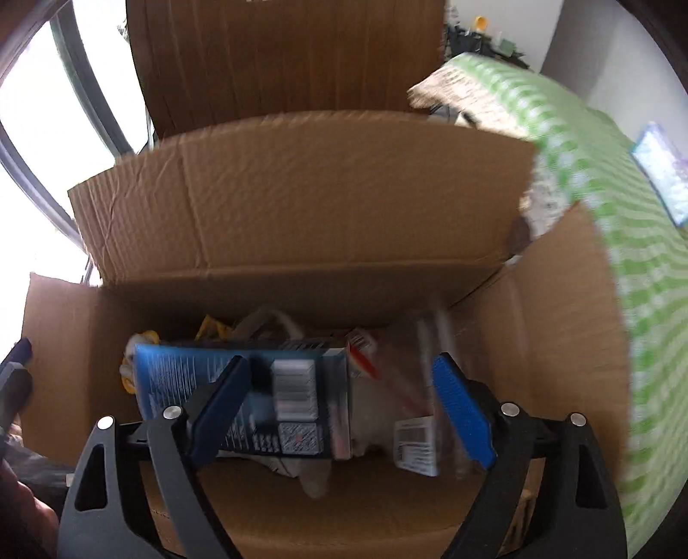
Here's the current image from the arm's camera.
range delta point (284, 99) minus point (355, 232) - 13.3 cm
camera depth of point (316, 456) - 11.6 cm
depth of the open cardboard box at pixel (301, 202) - 11.5 cm
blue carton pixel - (294, 391)
